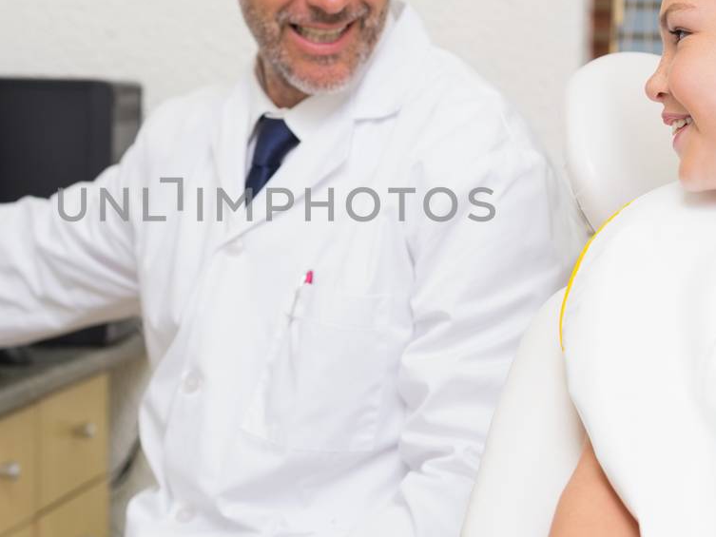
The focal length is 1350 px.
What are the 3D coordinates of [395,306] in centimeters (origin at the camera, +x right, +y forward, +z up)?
(4, 157, -4)

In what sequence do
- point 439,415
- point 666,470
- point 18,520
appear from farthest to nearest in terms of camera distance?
point 18,520, point 439,415, point 666,470

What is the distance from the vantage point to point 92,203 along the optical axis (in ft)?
6.15

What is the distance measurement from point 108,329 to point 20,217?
432mm

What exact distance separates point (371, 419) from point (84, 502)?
0.94 meters

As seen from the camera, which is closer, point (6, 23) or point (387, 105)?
point (387, 105)

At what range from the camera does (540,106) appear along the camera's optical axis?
2.30 metres

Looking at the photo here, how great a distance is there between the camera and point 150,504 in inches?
65.1

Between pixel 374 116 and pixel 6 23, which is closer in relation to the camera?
pixel 374 116

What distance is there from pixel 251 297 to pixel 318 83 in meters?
0.27

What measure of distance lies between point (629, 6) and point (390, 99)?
838 mm

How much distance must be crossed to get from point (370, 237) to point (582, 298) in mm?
513

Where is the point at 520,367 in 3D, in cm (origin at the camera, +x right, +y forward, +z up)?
(13, 114, -8)

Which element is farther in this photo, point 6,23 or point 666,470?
point 6,23

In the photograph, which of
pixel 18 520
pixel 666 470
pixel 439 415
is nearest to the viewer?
pixel 666 470

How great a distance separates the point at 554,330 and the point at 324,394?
1.48 feet

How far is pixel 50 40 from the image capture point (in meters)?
2.40

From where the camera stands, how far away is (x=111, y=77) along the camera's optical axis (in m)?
2.41

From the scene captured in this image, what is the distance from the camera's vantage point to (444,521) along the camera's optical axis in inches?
55.9

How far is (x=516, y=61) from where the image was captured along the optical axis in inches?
90.4

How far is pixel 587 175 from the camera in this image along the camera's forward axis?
1.28 m

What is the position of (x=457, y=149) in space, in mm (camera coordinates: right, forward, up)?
(116, 1579, 139)

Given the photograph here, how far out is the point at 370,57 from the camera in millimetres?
1679
